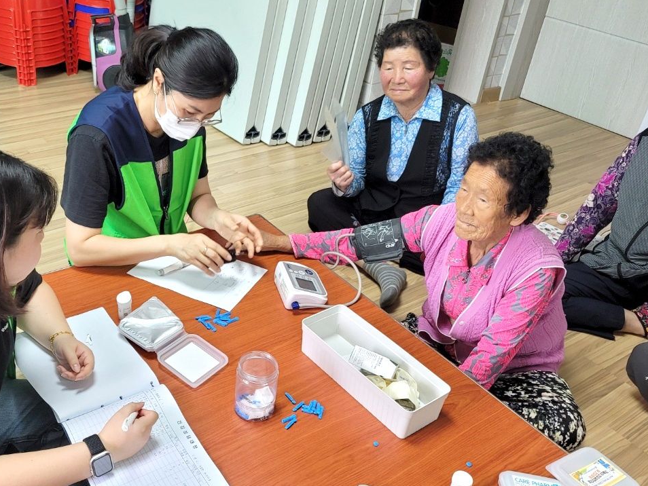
Q: Width of the woman wearing white face mask at pixel column 152, row 158 please.
A: The estimated width of the woman wearing white face mask at pixel column 152, row 158 is 0.50 m.
Q: Let me check the distance from the spiral notebook at pixel column 98, row 400 to the woman wearing white face mask at pixel column 152, row 158.
A: A straight line from the spiral notebook at pixel column 98, row 400 to the woman wearing white face mask at pixel column 152, row 158 would be 0.70 m long.
Q: Which is nearer in depth, the clear plastic container at pixel column 172, row 342 or the woman wearing white face mask at pixel column 152, row 158?
A: Between the woman wearing white face mask at pixel column 152, row 158 and the clear plastic container at pixel column 172, row 342, the nearer to the camera turns out to be the clear plastic container.
Q: Work out how far the spiral notebook is from the camera's viewpoint.
A: Seen from the camera, the spiral notebook lies at a depth of 1.62 m.
